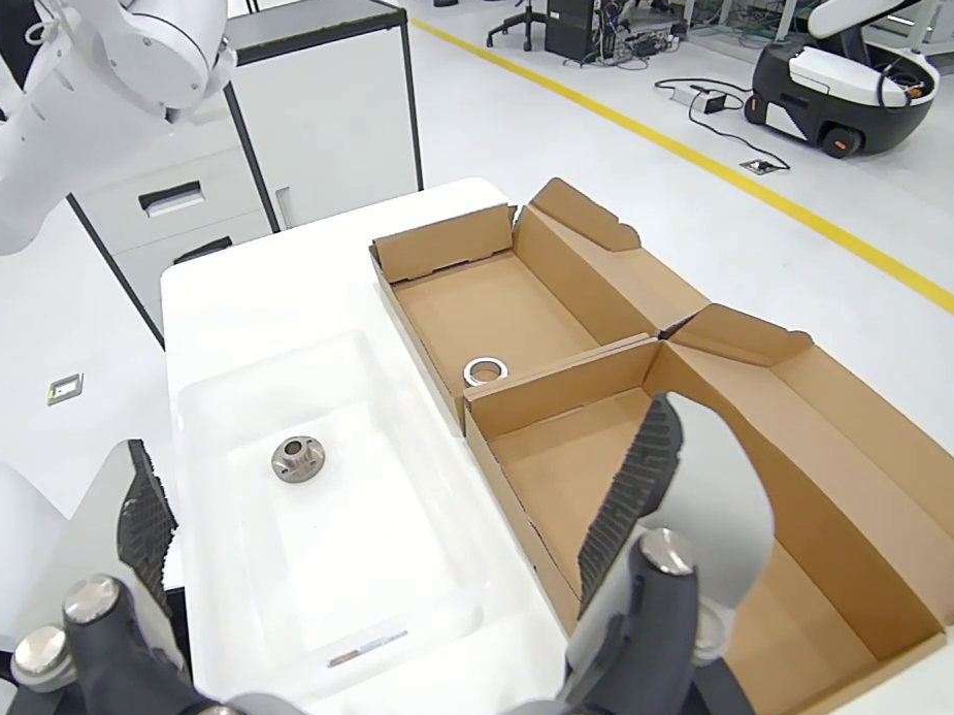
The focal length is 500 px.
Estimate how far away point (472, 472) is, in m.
0.493
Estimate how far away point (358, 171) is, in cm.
112.1
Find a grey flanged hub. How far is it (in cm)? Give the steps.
Location: (297, 457)
Edge pixels: (279, 478), (317, 440)
Size in the image = √((317 - 279)² + (478 - 440)²) = 54 px
Real size ≈ 5.4 cm
Distance = focal length × real size / size in the image = 500 × 5.4 / 54 = 50.0 cm
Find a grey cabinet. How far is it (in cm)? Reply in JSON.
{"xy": [309, 91], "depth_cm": 98.1}
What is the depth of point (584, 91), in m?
2.808
